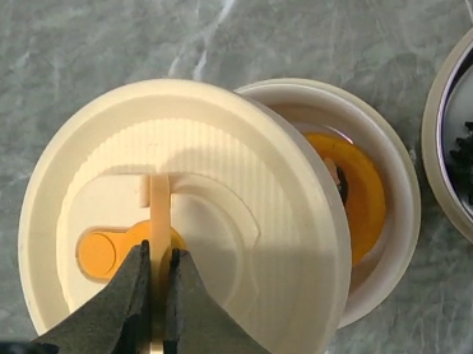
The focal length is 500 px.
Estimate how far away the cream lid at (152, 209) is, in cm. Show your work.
Real size: about 11.0 cm
Opposite edges: (26, 195), (349, 232)
Apparent size = sqrt((349 - 26)^2 + (232 - 195)^2) = 325 px
Depth = focal length * real size / apparent size = 500 * 11.0 / 325 = 16.9 cm
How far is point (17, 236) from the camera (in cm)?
33.3
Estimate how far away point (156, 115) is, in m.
0.165
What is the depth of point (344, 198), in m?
0.218
